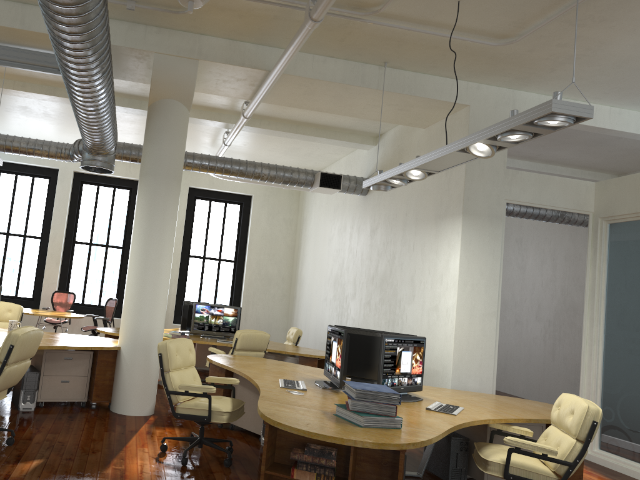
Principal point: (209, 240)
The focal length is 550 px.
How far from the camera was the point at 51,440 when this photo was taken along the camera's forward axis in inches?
197

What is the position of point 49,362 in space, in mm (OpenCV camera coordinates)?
(-1795, 1376, 6210)

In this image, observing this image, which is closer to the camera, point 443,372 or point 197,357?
point 443,372

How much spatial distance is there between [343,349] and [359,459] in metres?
1.31

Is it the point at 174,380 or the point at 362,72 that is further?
the point at 362,72

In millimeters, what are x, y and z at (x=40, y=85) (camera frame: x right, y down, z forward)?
(-2679, -2452, 8787)

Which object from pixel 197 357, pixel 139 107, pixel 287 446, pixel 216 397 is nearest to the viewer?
pixel 287 446

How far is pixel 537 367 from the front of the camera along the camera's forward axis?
11.5 m

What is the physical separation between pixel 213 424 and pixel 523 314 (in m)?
8.97

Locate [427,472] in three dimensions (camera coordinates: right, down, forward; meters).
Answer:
(2.10, 2.24, 5.33)

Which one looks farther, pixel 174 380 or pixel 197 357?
pixel 197 357

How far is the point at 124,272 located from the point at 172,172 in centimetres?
690

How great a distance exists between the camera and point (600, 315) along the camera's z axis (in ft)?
22.2

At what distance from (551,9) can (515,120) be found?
6.76 ft

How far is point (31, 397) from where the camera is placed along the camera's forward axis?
6.00 metres

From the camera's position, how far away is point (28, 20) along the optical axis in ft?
20.2

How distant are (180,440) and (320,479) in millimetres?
1870

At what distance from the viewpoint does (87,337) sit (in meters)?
7.09

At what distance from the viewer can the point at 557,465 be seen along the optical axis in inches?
154

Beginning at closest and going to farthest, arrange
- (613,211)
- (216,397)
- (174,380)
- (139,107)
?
(174,380), (216,397), (613,211), (139,107)

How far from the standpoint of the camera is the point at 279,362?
22.0 ft

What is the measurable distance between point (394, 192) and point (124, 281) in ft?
22.5

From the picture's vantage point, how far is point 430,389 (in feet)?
18.8
